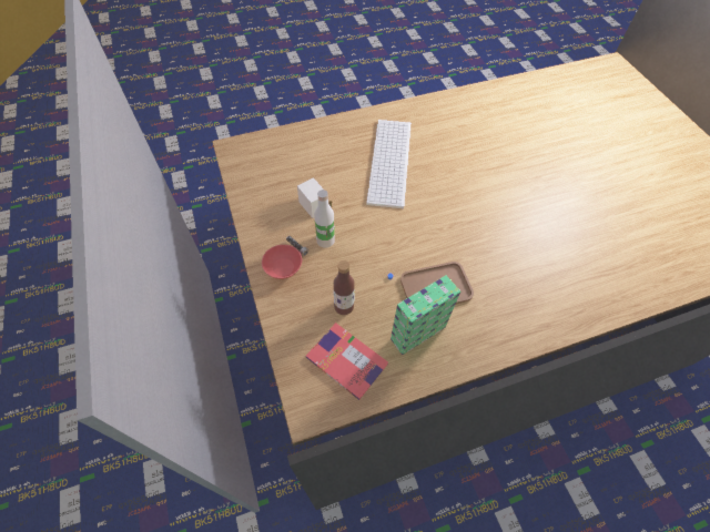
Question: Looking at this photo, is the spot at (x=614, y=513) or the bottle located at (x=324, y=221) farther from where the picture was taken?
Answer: The spot at (x=614, y=513)

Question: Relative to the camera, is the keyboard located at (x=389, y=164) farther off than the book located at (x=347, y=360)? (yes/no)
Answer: Yes

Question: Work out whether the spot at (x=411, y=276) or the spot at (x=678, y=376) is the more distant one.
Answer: The spot at (x=678, y=376)

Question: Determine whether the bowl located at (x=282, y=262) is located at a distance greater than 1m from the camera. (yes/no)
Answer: Yes

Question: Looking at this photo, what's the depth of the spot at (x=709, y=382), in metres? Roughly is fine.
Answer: 2.2m

